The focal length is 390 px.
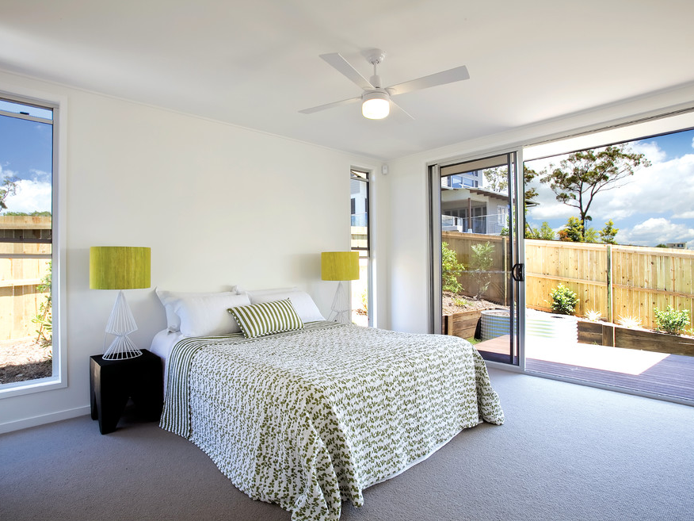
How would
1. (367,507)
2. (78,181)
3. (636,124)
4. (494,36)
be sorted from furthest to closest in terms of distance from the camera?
(636,124) > (78,181) > (494,36) > (367,507)

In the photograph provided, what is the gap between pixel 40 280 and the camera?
9.57 ft

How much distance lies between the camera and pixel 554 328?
18.6ft

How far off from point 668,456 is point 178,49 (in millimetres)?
3958

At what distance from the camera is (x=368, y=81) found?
8.65ft

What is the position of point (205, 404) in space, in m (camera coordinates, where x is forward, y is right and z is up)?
(2.42, -0.89, -0.91)

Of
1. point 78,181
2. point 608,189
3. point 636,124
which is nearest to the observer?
point 78,181

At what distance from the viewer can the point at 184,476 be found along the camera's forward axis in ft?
7.13

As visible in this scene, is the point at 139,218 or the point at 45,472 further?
the point at 139,218

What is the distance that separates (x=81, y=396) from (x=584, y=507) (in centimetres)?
340

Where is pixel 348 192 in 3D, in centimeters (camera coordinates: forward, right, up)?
(493, 2, 87)

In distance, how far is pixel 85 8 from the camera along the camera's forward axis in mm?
2011

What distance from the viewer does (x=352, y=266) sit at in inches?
167

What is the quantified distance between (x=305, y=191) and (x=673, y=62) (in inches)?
130

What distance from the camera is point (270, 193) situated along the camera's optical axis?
13.6 feet

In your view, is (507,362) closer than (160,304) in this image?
No

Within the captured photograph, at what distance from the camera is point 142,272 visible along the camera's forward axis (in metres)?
2.83

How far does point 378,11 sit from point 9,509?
3149 mm

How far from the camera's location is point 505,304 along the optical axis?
4.31 m

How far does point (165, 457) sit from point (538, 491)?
7.04 feet

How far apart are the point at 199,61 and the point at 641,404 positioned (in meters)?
4.36

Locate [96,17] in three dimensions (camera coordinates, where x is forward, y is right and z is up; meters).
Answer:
(2.09, -1.38, 1.33)

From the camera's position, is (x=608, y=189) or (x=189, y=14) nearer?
(x=189, y=14)
